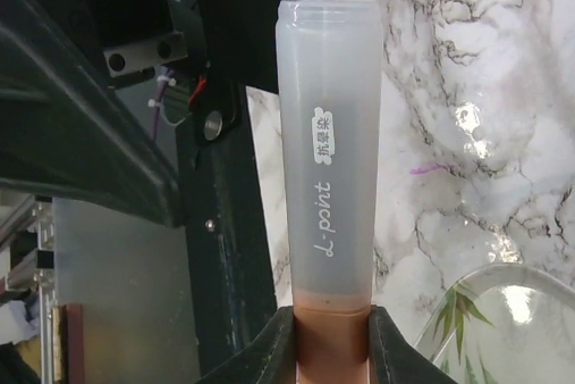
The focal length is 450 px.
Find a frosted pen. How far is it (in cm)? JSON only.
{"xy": [329, 40], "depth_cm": 9.3}
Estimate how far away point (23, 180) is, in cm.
11.1
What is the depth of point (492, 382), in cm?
25.9
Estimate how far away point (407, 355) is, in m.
0.100
